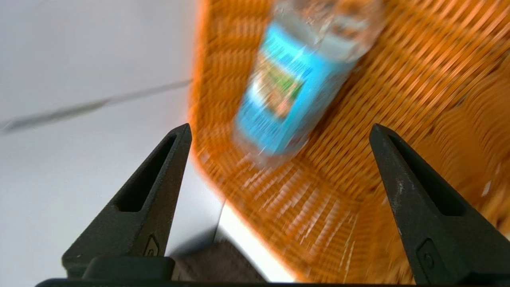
**Question:** For a narrow frame that holds only half the photo, right or left, which half should go in so the part of the orange basket at (427, 85) is excluded? Answer in JSON.
**Answer:** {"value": "left"}

**Question:** Scanning this photo from bottom to top, which of the blue label at (298, 80) or the bottle at (323, 32) do you reach last? Answer in JSON.
**Answer:** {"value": "the bottle"}

